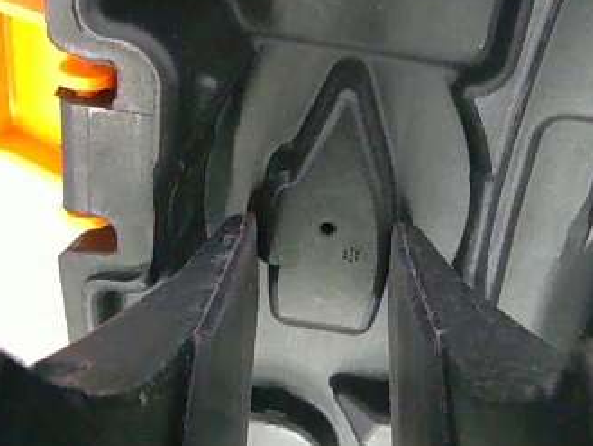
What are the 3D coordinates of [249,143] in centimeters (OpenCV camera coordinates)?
(-0.9, -1.6, 14.0)

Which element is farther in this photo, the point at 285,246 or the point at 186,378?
the point at 285,246

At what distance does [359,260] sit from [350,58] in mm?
40

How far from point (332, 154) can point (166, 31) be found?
3.7 cm

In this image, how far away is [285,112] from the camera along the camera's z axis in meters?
0.14

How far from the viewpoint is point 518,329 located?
91mm

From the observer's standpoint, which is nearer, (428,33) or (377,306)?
(428,33)

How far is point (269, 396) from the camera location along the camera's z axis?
0.570ft

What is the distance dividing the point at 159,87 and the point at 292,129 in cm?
3.2

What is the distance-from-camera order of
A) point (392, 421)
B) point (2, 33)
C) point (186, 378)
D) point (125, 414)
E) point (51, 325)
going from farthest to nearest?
1. point (51, 325)
2. point (2, 33)
3. point (392, 421)
4. point (186, 378)
5. point (125, 414)

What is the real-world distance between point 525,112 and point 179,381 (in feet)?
0.28

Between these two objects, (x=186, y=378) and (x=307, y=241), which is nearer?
(x=186, y=378)

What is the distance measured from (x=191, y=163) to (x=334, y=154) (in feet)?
0.09

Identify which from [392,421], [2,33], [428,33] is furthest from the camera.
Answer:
[2,33]

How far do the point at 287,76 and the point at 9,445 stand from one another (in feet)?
0.33

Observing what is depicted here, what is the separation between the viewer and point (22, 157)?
159 millimetres

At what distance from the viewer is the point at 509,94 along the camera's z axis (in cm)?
12.6

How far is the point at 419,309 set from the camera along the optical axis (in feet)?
0.32

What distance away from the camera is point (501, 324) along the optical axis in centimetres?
9.2

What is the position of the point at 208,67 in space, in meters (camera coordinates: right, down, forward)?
(-0.015, -0.027, 0.122)

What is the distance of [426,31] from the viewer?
12.5 cm

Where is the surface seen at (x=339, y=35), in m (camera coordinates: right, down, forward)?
(0.008, -0.034, 0.127)

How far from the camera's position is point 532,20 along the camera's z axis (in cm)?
11.9
